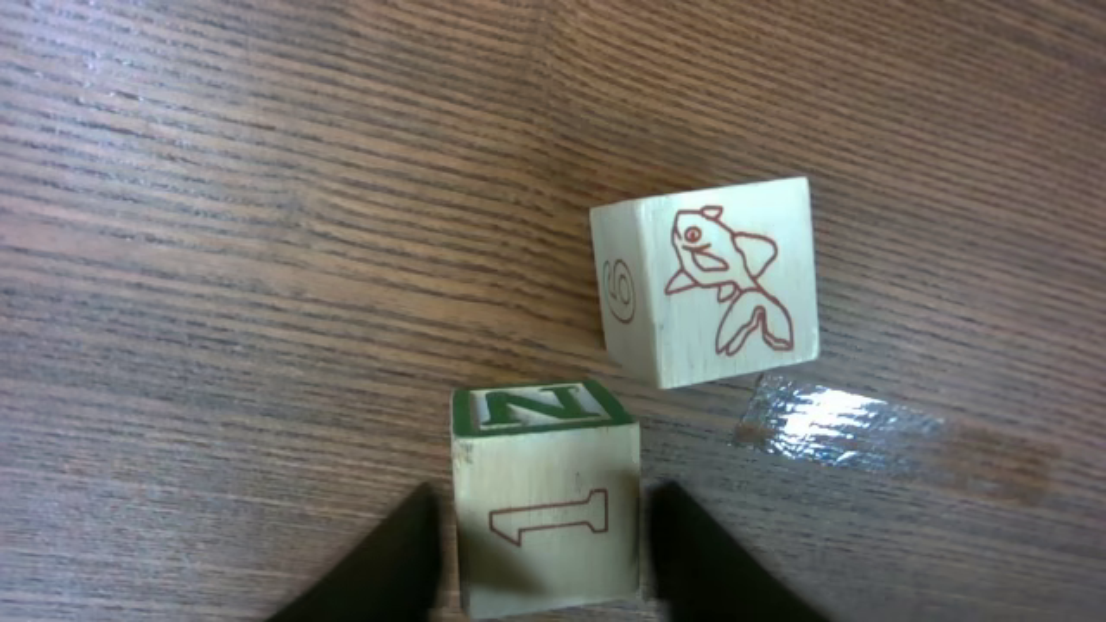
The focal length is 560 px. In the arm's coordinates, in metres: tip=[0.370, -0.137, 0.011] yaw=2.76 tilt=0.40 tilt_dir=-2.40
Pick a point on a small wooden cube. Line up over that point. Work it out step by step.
Small wooden cube: pixel (546, 441)
Where the gripper would land: (549, 511)
Error right in the image ≈ -0.002 m
Error up in the image ≈ 0.015 m
Image right, in the arm's axes = (cos(yaw), sin(yaw)) = (cos(2.76), sin(2.76)) = (-0.928, 0.372)
Image up, in the arm's axes = (-sin(yaw), cos(yaw)) = (-0.372, -0.928)
Move = error right * image right + error up * image up = -0.002 * (-0.928, 0.372) + 0.015 * (-0.372, -0.928) = (-0.004, -0.015) m
Target = tip + move = (0.370, -0.137) + (-0.004, -0.015) = (0.366, -0.152) m
Length of the move = sqrt((-0.004)^2 + (-0.015)^2) = 0.016 m
Already lined up (within 0.02 m)? 0.016 < 0.02, so yes
